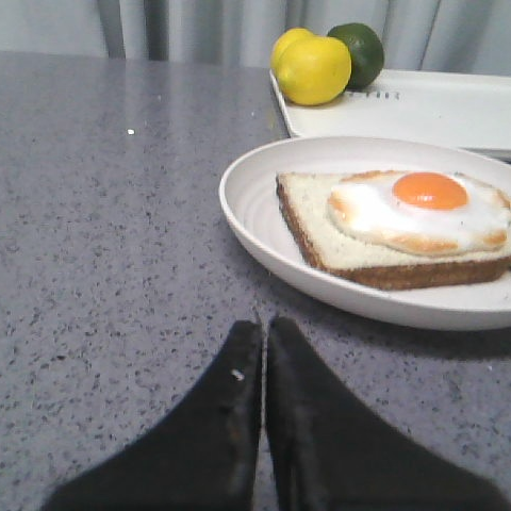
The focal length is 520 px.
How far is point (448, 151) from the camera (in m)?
0.36
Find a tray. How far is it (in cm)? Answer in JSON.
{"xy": [501, 117], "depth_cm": 53.5}
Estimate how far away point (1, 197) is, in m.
0.32
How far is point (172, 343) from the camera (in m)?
0.21
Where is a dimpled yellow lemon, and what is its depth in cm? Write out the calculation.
Position in the image: (315, 66)
Edges: (277, 70), (350, 70)
Apparent span = 350 - 277 = 73 px
True span ≈ 7.4 cm
Depth = focal length · true span / apparent span = 520 · 7.4 / 73 = 52.7 cm
